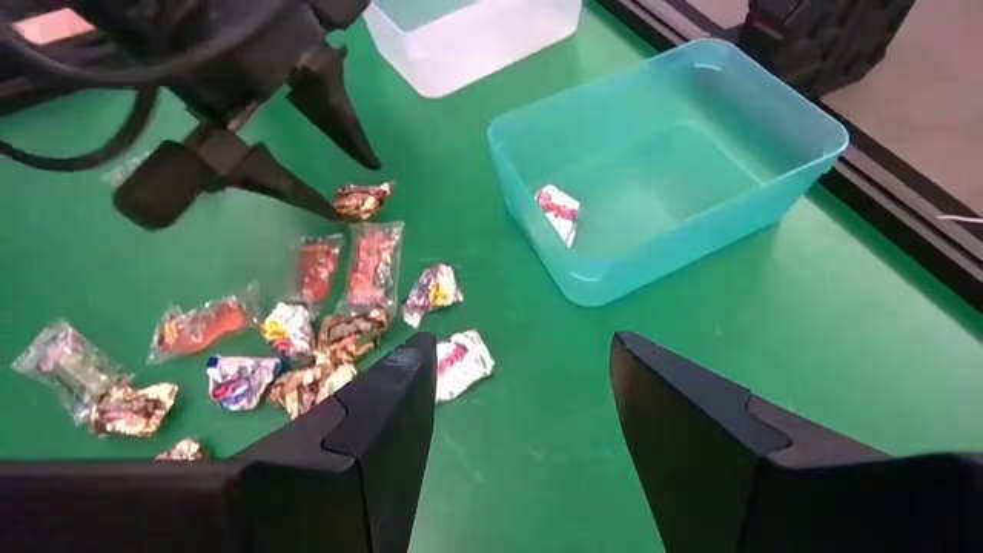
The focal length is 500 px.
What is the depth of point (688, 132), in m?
0.382
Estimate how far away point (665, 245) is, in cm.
27.3
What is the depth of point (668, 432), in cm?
8.2
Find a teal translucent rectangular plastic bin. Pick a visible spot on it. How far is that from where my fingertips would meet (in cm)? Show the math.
Where the fingertips would meet: pixel (538, 361), depth ≈ 10.9 cm
Teal translucent rectangular plastic bin: pixel (676, 162), depth ≈ 36.8 cm
Ahead = object depth - fingertip depth = 36.8 - 10.9 = 25.9 cm
Right of the fingertips ≈ 12.7 cm
Down from the fingertips ≈ -10.2 cm
Total distance = sqrt(ahead^2 + right^2 + down^2) = sqrt(25.9^2 + 12.7^2 + (-10.2)^2) = 30.6 cm
